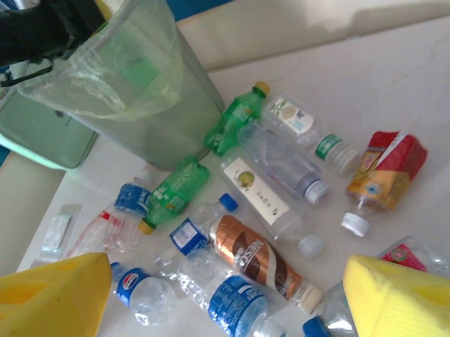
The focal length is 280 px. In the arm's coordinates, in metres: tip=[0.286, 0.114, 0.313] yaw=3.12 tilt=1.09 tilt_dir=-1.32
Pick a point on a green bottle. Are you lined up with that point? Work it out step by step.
Green bottle: pixel (244, 110)
Spot straight below the gripper: (337, 316)
Gap right in the image ~ -0.092 m
Gap up in the image ~ 0.321 m
Image right, in the arm's axes = (cos(yaw), sin(yaw)) = (cos(3.12), sin(3.12)) = (-1.000, 0.022)
Image up, in the arm's axes = (-sin(yaw), cos(yaw)) = (-0.022, -1.000)
Move = gap right * image right + gap up * image up = -0.092 * (-1.000, 0.022) + 0.321 * (-0.022, -1.000) = (0.085, -0.323) m
Target = tip + move = (0.286, 0.114) + (0.085, -0.323) = (0.371, -0.209) m
Distance to move = sqrt(0.085**2 + (-0.323)**2) = 0.334 m
Lined up (within 0.02 m)? 0.334 >= 0.02, so no
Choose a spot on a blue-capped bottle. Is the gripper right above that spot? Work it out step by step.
Blue-capped bottle: pixel (190, 236)
Spot straight below the gripper: (337, 316)
Gap right in the image ~ -0.187 m
Gap up in the image ~ 0.110 m
Image right, in the arm's axes = (cos(yaw), sin(yaw)) = (cos(3.12), sin(3.12)) = (-1.000, 0.022)
Image up, in the arm's axes = (-sin(yaw), cos(yaw)) = (-0.022, -1.000)
Move = gap right * image right + gap up * image up = -0.187 * (-1.000, 0.022) + 0.110 * (-0.022, -1.000) = (0.185, -0.114) m
Target = tip + move = (0.286, 0.114) + (0.185, -0.114) = (0.471, 0.000) m
Distance to move = sqrt(0.185**2 + (-0.114)**2) = 0.217 m
Lined up (within 0.02 m)? 0.217 >= 0.02, so no
